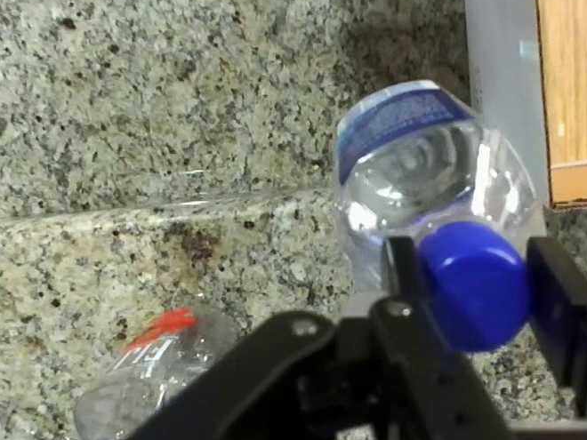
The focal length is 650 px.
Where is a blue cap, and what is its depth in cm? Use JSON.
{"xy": [475, 285], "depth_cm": 15.3}
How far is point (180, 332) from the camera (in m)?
0.414
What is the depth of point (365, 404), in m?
0.121
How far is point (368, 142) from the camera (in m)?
0.201
